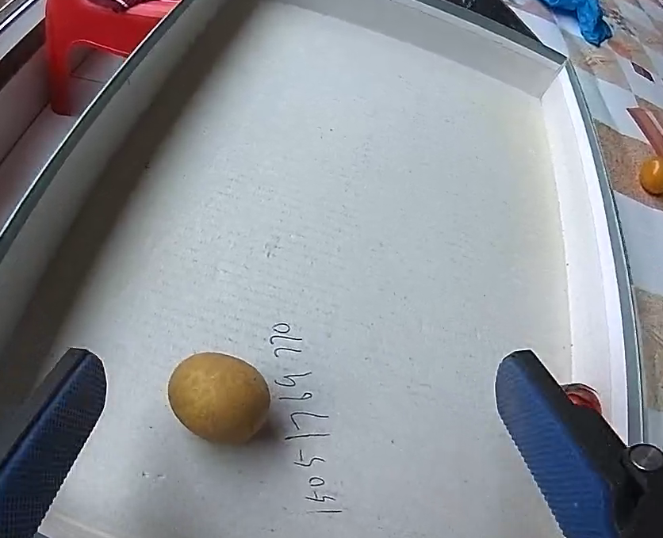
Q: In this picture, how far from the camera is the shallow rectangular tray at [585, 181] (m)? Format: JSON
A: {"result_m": 0.213}
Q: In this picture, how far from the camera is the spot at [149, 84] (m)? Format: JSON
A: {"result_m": 0.185}
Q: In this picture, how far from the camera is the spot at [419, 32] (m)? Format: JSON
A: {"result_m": 0.263}
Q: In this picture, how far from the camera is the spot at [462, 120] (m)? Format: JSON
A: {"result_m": 0.243}
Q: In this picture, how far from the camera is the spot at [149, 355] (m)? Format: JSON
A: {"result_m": 0.144}
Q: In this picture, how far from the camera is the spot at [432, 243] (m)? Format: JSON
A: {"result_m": 0.195}
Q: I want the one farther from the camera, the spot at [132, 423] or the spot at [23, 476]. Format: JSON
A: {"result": "spot at [132, 423]"}
